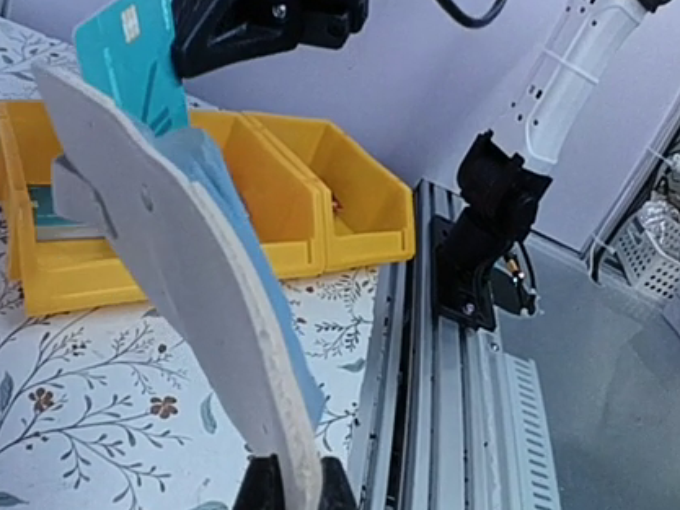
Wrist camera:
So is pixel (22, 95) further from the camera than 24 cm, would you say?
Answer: Yep.
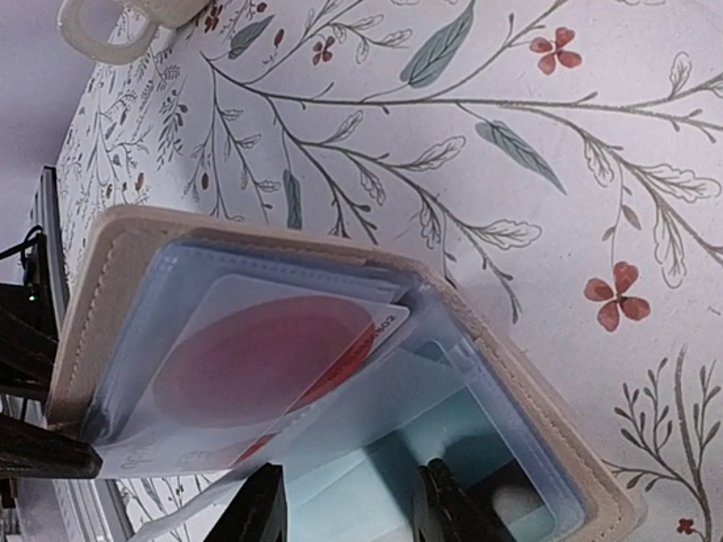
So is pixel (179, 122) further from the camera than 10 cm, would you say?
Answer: Yep.
